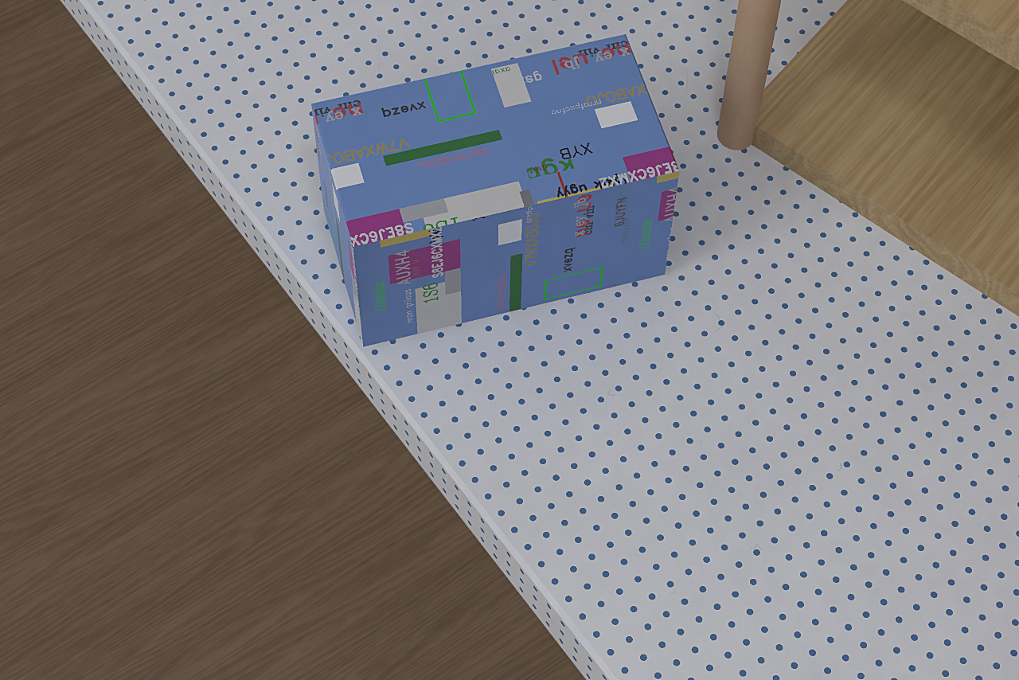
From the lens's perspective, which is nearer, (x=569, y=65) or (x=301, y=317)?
(x=569, y=65)

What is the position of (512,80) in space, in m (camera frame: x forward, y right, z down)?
(0.796, 0.001, -0.099)

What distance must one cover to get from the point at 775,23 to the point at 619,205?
9.6 cm

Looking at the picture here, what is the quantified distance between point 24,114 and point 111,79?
0.091m

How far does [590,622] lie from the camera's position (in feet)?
2.513

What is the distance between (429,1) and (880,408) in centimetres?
26.8

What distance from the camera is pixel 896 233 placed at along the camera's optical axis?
2.786 ft

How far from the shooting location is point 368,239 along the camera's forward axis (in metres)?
0.760

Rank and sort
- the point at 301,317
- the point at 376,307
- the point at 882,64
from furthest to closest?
the point at 301,317
the point at 882,64
the point at 376,307

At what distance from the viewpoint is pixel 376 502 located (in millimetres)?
1815

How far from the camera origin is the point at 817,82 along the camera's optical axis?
2.865ft

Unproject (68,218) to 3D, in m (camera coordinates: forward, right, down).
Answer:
(1.959, -0.413, -0.114)

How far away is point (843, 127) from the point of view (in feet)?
2.828

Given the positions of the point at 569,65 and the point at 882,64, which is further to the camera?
the point at 882,64

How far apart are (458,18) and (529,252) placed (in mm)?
154

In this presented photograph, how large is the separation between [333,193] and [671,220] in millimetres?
130

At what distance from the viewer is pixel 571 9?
90.8cm

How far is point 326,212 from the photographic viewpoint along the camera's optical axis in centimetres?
84.1

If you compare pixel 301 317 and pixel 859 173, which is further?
pixel 301 317

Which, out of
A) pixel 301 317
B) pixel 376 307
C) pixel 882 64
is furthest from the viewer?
pixel 301 317

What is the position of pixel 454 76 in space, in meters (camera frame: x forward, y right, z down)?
(0.797, -0.021, -0.101)

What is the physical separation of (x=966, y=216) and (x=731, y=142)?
0.101 m

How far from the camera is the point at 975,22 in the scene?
0.727m
